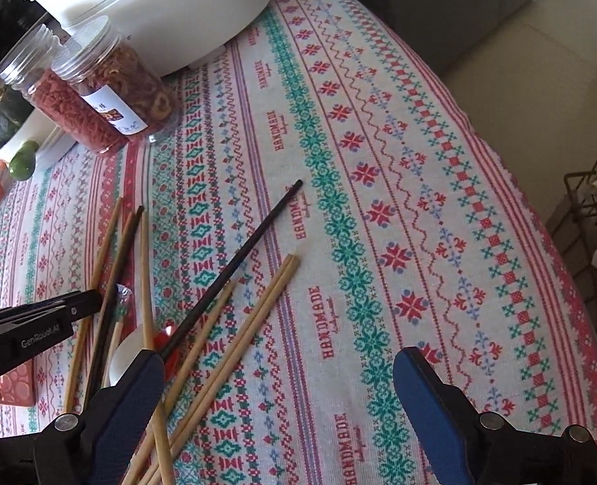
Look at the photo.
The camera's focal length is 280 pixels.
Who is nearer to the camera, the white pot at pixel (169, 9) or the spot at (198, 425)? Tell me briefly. Going with the spot at (198, 425).
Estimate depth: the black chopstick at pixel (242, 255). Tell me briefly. Estimated at 7.9 inches.
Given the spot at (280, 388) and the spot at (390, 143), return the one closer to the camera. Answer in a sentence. Pretty sure it's the spot at (280, 388).
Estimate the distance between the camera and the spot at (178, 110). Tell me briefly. Estimated at 10.8 inches.
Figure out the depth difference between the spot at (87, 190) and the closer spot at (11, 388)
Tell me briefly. Roughly 3.4 inches.
